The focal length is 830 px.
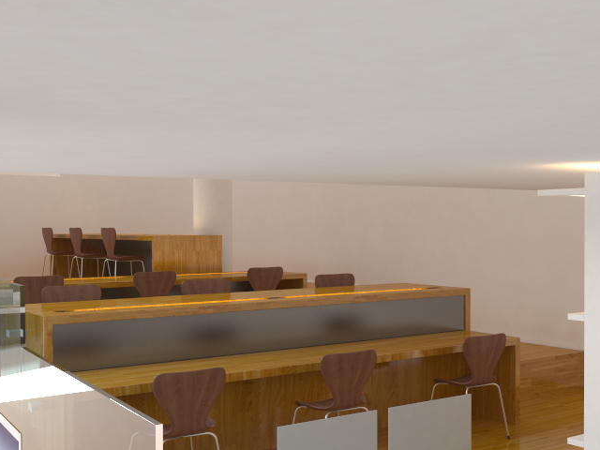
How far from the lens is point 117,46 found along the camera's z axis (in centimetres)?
76

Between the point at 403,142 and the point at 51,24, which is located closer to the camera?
the point at 51,24

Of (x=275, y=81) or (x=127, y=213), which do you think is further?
(x=127, y=213)

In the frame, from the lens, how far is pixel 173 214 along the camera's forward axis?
12.3 metres

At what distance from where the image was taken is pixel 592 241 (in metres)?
2.10

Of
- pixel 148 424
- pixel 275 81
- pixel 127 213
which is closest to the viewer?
pixel 275 81

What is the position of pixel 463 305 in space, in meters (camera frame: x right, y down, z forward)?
(1.23, 0.60, 6.18)

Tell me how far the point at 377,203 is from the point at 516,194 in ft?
6.60

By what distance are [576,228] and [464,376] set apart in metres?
2.25

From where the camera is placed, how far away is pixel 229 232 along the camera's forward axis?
9.18 metres

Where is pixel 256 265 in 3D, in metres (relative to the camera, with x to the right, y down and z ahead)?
(-0.60, 0.56, 11.46)

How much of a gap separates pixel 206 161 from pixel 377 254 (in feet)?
24.0

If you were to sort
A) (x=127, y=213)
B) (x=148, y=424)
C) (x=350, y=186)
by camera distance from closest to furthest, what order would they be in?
(x=148, y=424) → (x=350, y=186) → (x=127, y=213)

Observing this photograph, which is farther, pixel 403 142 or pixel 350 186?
pixel 350 186

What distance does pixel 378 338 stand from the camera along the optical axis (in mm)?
5710

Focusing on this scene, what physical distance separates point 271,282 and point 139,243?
3.06m

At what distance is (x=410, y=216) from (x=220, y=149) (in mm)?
7220

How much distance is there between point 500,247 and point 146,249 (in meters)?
4.38

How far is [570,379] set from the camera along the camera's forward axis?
6.87 meters

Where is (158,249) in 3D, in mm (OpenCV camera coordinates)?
(-1385, 246, 8216)

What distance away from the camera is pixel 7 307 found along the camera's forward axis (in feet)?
15.2

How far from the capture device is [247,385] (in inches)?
200

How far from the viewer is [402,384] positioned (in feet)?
18.9
